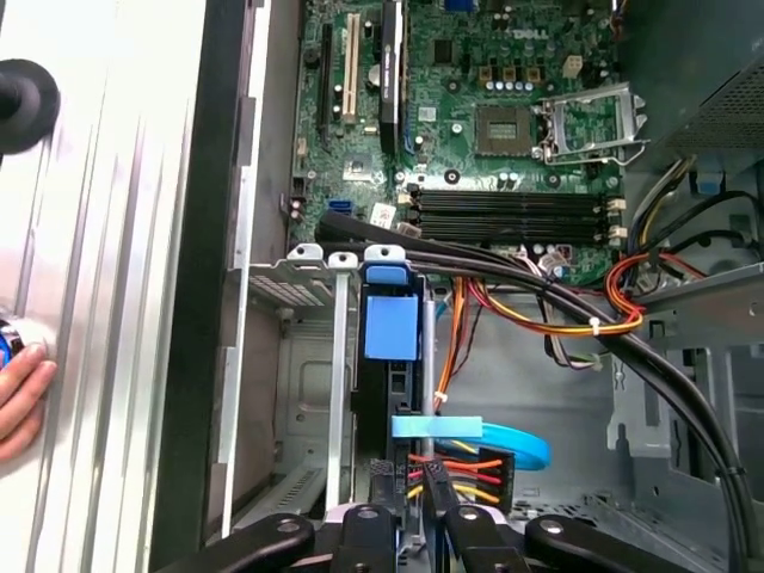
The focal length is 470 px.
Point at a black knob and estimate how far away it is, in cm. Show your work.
Pixel: (30, 98)
Edge pixels: (29, 61), (29, 148)
Apparent span = 148 - 61 = 87 px
True span ≈ 7.5 cm
Depth = focal length × true span / apparent span = 470 × 7.5 / 87 = 40.5 cm
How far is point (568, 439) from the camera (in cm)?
33.7
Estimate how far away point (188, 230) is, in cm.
18.8
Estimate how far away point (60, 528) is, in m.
0.340
